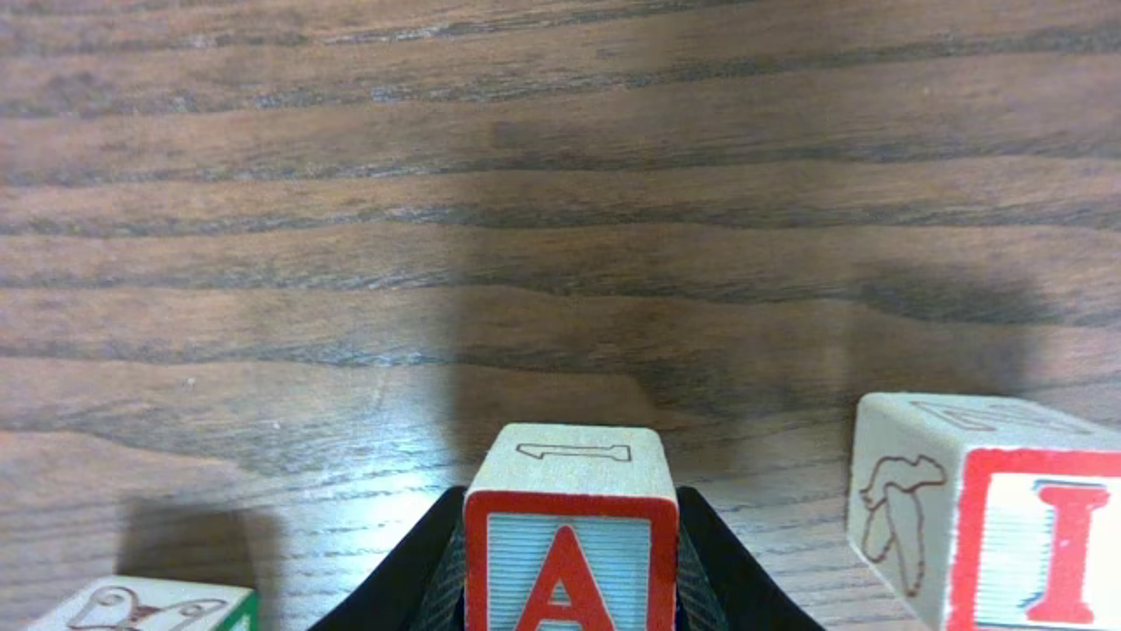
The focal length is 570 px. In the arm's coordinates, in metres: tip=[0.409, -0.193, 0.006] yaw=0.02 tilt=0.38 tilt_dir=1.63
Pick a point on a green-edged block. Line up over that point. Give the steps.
Green-edged block: pixel (149, 605)
Where the gripper would land: (558, 517)
Gap right in the picture ~ -0.075 m
Gap up in the picture ~ -0.020 m
Picture right, in the arm's axes = (cos(yaw), sin(yaw)) = (cos(0.02), sin(0.02)) = (1.000, 0.020)
Picture up, in the arm's axes = (-sin(yaw), cos(yaw)) = (-0.020, 1.000)
Move = gap right * picture right + gap up * picture up = -0.075 * (1.000, 0.020) + (-0.020) * (-0.020, 1.000) = (-0.075, -0.022) m
Target = tip + move = (0.409, -0.193) + (-0.075, -0.022) = (0.334, -0.215) m
Distance to move = sqrt((-0.075)**2 + (-0.022)**2) = 0.078 m
Lined up before moving (within 0.02 m)? 0.078 >= 0.02, so no
